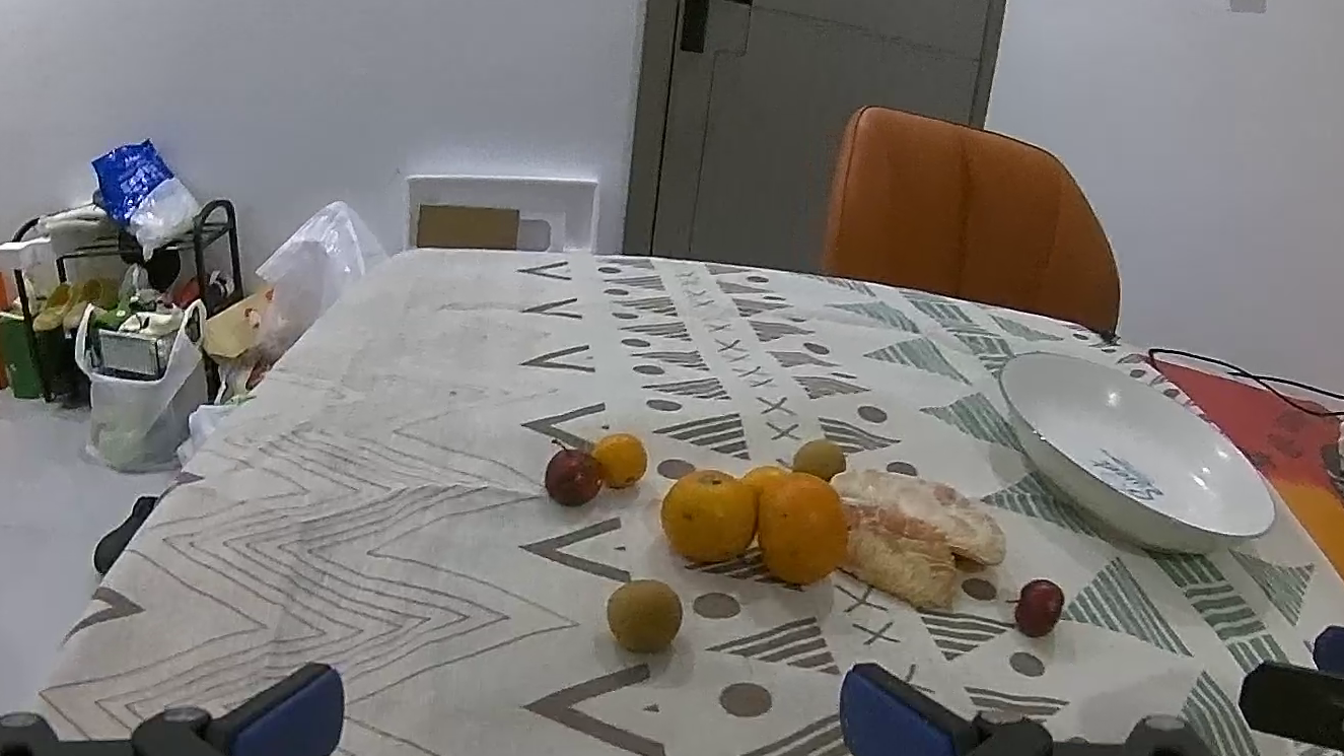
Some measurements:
Is it the white bowl or the small orange seen at x=706, y=516 that's farther from the camera? Reply in plain English.
In terms of distance to the camera, between the white bowl and the small orange seen at x=706, y=516 the larger belongs to the white bowl.
what depth is the small red fruit seen at x=1039, y=608 at
Reply in plain English.
In this image, the depth of the small red fruit seen at x=1039, y=608 is roughly 27.4 centimeters.
Any idea how wide the brown-green round fruit seen at x=644, y=612 is? Reply in plain English.
The brown-green round fruit seen at x=644, y=612 is approximately 2.6 centimeters in width.
I'd like the distance from the camera to the brown-green round fruit seen at x=644, y=612. Reply in plain English.
The depth at the brown-green round fruit seen at x=644, y=612 is 25.6 centimeters.
Please work out how wide the small orange seen at x=706, y=516 is. Reply in plain English.
The small orange seen at x=706, y=516 is approximately 3.7 centimeters in width.
